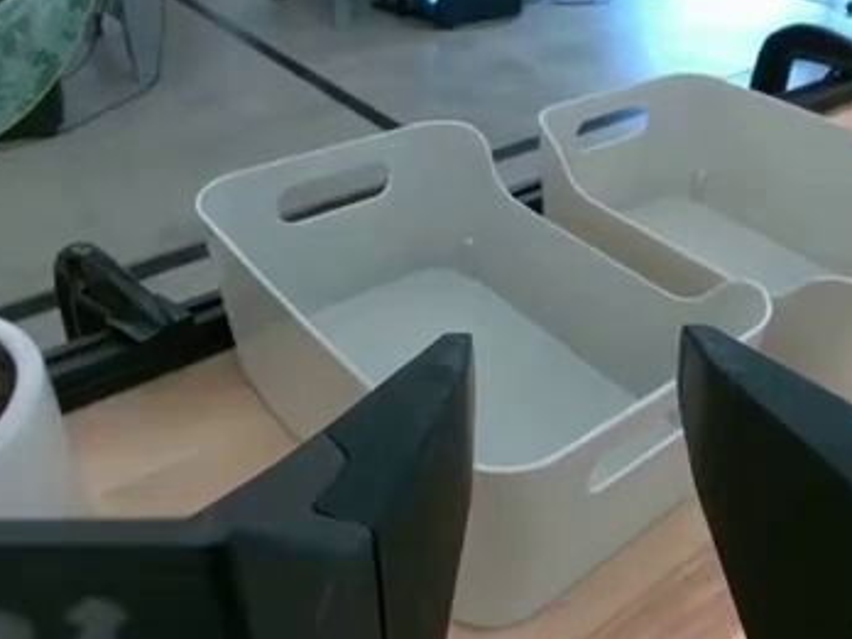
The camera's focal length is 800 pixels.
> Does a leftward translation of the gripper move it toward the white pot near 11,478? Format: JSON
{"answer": true}
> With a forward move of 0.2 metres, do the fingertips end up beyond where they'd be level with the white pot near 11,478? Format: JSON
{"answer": true}
